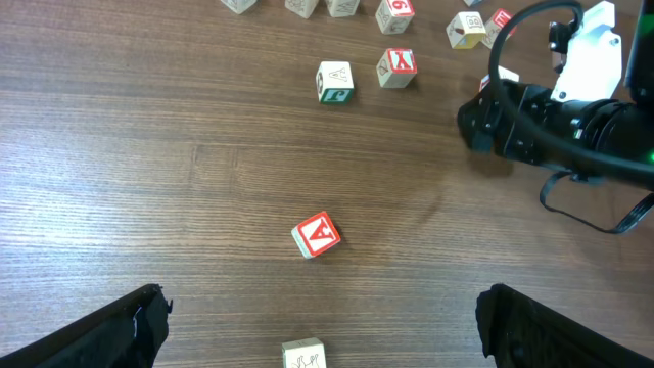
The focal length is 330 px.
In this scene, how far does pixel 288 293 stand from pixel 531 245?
10.53 inches

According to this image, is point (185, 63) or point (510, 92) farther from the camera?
point (185, 63)

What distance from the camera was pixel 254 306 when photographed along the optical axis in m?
0.282

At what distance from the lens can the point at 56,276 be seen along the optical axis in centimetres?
25.6

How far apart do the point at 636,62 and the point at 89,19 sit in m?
0.450

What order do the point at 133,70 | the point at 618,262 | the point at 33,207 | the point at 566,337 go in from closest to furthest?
the point at 566,337
the point at 33,207
the point at 133,70
the point at 618,262

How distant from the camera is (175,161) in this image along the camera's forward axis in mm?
301

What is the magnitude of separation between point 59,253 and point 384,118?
0.320m

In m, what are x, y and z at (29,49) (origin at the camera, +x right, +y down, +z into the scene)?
(-0.274, -0.124, 0.301)

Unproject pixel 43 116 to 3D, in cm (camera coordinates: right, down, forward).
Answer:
(-25.0, -6.0, 28.7)

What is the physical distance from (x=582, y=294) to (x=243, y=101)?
1.362 feet

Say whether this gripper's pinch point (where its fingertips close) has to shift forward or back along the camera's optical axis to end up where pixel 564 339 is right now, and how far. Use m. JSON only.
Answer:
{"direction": "back", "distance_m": 0.031}

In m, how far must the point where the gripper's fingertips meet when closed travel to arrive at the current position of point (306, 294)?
0.210

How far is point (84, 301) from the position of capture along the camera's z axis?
0.256 metres

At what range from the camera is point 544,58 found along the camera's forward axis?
44.8 centimetres

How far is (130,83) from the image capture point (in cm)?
31.2

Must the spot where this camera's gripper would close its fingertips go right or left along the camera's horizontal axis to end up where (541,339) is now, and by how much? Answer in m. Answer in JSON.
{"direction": "right", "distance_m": 0.047}

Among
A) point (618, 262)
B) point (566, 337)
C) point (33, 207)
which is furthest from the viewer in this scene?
point (618, 262)

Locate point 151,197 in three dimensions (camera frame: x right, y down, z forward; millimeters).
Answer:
(-155, 11, 288)

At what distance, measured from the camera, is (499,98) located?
287mm

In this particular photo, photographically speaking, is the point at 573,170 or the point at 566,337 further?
the point at 573,170

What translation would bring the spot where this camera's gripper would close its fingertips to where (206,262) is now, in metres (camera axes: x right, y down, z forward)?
(-0.104, 0.032, 0.188)

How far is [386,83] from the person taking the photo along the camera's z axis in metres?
0.368

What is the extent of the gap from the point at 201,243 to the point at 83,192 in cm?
10.7

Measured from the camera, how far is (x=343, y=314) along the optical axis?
296 mm

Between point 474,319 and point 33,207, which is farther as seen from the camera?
point 474,319

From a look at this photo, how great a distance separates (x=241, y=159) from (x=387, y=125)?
16.0 cm
